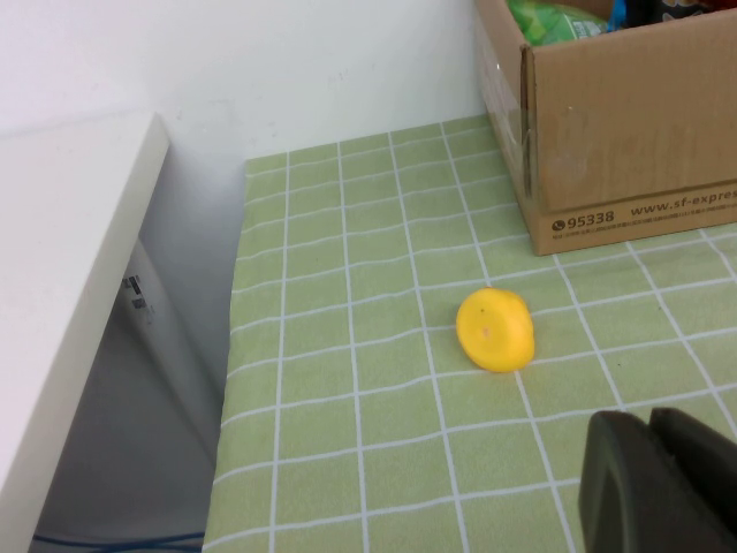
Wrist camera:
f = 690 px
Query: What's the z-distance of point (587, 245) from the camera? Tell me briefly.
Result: The distance between the lens and point (587, 245) is 0.488 meters.
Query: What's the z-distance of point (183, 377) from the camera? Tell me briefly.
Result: The distance between the lens and point (183, 377) is 0.757 meters.
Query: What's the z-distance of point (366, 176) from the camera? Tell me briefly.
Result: The distance between the lens and point (366, 176) is 0.636 meters.
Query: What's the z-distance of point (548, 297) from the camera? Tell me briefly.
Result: The distance between the lens and point (548, 297) is 0.464 meters.
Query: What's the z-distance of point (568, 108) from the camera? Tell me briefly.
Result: The distance between the lens and point (568, 108) is 0.416 meters.
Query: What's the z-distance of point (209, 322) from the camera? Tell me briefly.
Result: The distance between the lens and point (209, 322) is 0.849 meters.
